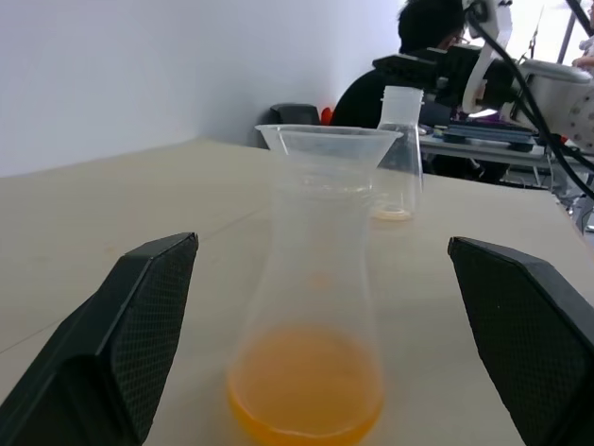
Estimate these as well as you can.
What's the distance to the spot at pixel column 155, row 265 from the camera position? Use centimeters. Roughly 7.3 cm.
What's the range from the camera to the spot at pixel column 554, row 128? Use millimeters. The spot at pixel column 554, row 128 sits about 315 mm away.
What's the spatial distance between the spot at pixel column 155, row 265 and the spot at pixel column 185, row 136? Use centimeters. roughly 83.1 cm
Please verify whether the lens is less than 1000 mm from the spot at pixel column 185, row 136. yes
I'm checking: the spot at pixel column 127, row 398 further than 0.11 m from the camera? no
